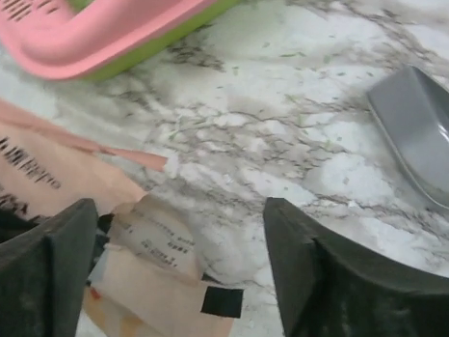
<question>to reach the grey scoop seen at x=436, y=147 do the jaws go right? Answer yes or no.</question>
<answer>yes</answer>
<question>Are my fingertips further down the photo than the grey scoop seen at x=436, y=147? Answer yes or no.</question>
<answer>yes</answer>
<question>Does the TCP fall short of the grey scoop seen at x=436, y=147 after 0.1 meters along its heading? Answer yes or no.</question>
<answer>yes</answer>
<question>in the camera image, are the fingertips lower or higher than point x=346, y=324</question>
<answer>higher</answer>
